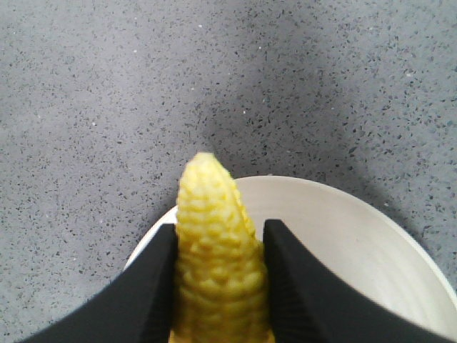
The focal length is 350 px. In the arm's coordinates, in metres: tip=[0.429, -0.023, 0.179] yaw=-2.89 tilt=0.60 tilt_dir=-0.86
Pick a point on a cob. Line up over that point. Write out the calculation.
Cob: pixel (221, 285)
Where the gripper would land: (267, 227)
Offset right in the image ≈ 0.007 m (measured in the arm's xy plane; from this camera angle, the point appears left of the landing spot)
Offset up in the image ≈ -0.008 m
Image right, in the arm's axes = (cos(yaw), sin(yaw)) = (cos(-2.89), sin(-2.89)) = (-0.969, -0.249)
Image up, in the arm's axes = (-sin(yaw), cos(yaw)) = (0.249, -0.969)
Move = offset right × image right + offset up × image up = 0.007 × (-0.969, -0.249) + (-0.008) × (0.249, -0.969) = (-0.009, 0.006) m
New position = tip + move = (0.429, -0.023) + (-0.009, 0.006) = (0.420, -0.017) m
Distance to move = √((-0.009)² + 0.006²) = 0.011 m
Lined up already (within 0.02 m)? 0.011 < 0.02, so yes
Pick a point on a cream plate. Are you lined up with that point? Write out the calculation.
Cream plate: pixel (355, 241)
Where the gripper would land: (267, 227)
Offset right in the image ≈ 0.050 m
Offset up in the image ≈ -0.005 m
Image right, in the arm's axes = (cos(yaw), sin(yaw)) = (cos(-2.89), sin(-2.89)) = (-0.969, -0.249)
Image up, in the arm's axes = (-sin(yaw), cos(yaw)) = (0.249, -0.969)
Move = offset right × image right + offset up × image up = 0.050 × (-0.969, -0.249) + (-0.005) × (0.249, -0.969) = (-0.050, -0.008) m
New position = tip + move = (0.429, -0.023) + (-0.050, -0.008) = (0.379, -0.031) m
Distance to move = √((-0.050)² + (-0.008)²) = 0.051 m
Lined up (within 0.02 m)? 0.051 ≥ 0.02, so no
